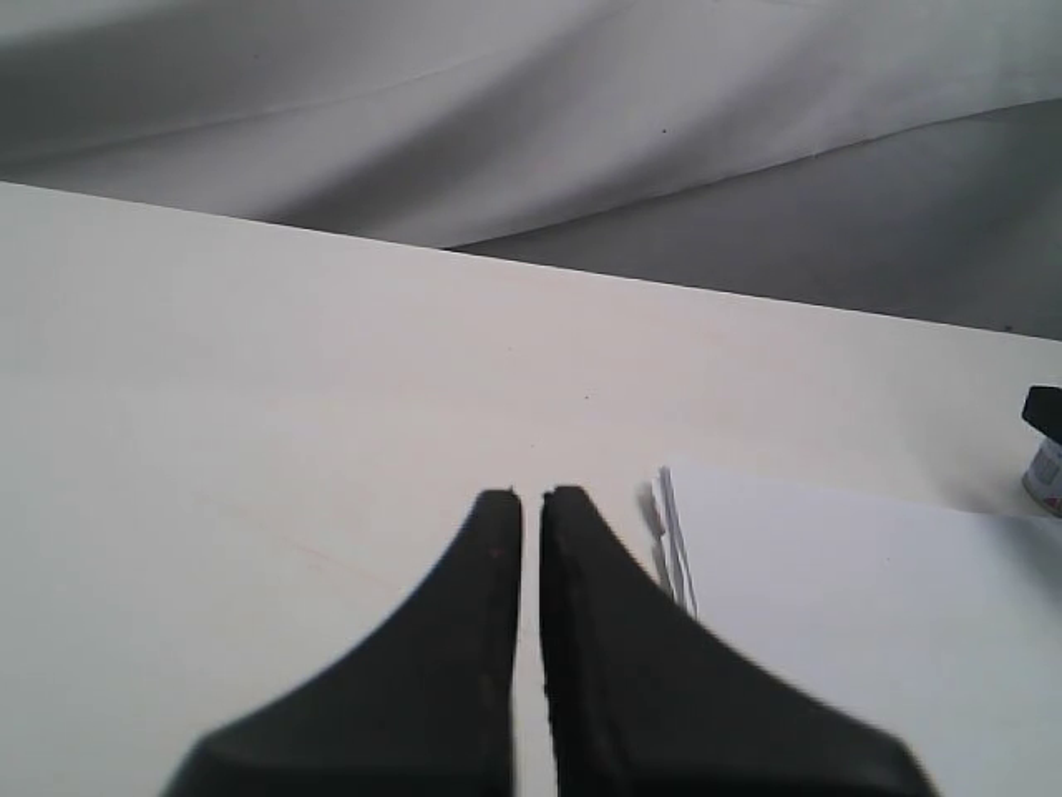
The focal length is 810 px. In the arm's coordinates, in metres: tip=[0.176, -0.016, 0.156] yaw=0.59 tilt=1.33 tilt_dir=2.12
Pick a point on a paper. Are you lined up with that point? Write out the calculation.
Paper: at (863, 631)
Going straight down, the gripper lands: below the image
Error right in the image ≈ 0.191 m
Error up in the image ≈ 0.165 m
Image right, in the arm's axes = (cos(yaw), sin(yaw)) = (cos(0.59), sin(0.59)) = (0.831, 0.556)
Image up, in the arm's axes = (-sin(yaw), cos(yaw)) = (-0.556, 0.831)
Move = error right × image right + error up × image up = 0.191 × (0.831, 0.556) + 0.165 × (-0.556, 0.831) = (0.067, 0.243) m
Target = tip + move = (0.176, -0.016) + (0.067, 0.243) = (0.243, 0.227) m
Distance to move = √(0.067² + 0.243²) = 0.252 m
Lined up (within 0.02 m)? 0.252 ≥ 0.02, so no
